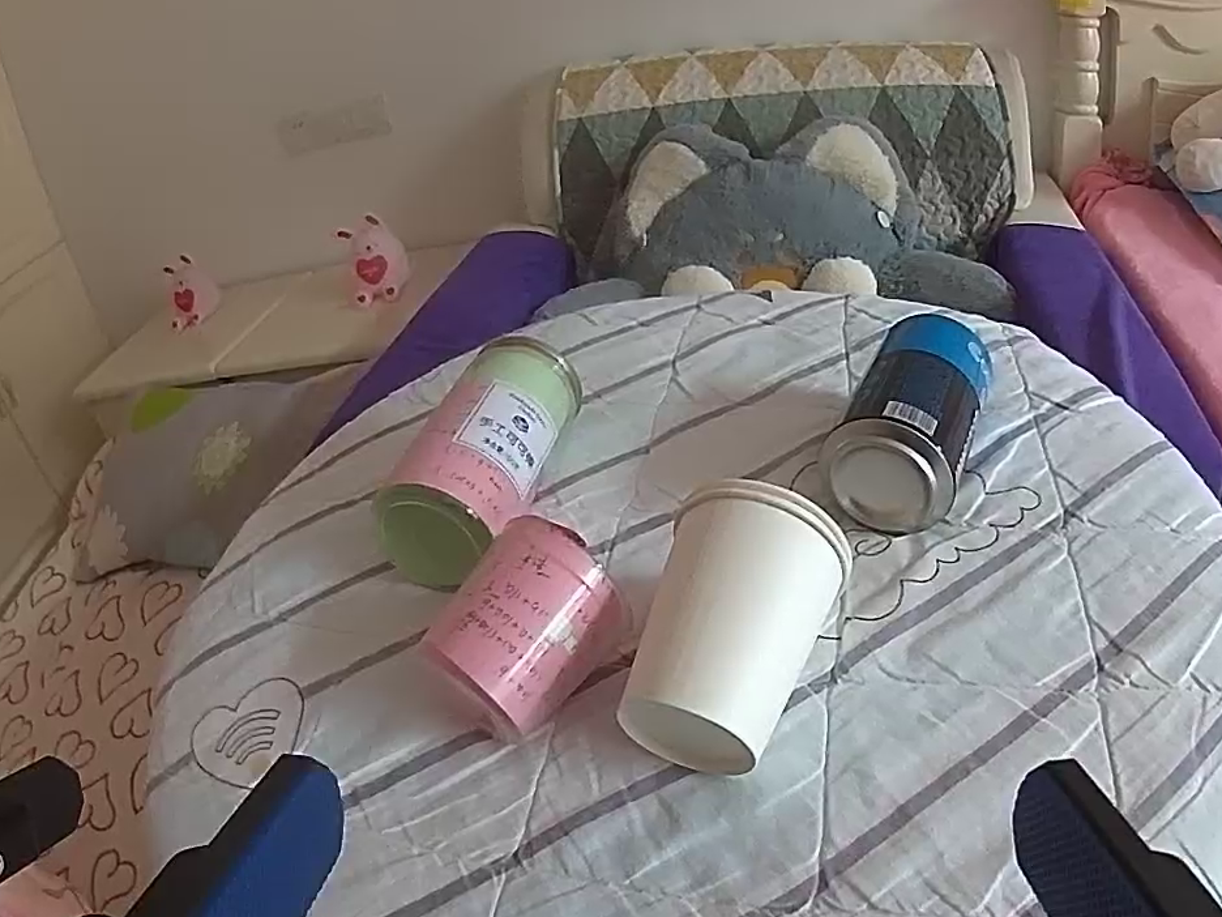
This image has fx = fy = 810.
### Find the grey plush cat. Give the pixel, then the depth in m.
x=774, y=213, 0.96 m

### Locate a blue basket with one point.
no blue basket visible

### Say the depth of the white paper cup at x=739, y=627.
0.28 m

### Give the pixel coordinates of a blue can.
x=909, y=425

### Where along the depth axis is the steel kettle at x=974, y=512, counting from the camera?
not in view

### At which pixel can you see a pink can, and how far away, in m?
x=526, y=644, 0.29 m

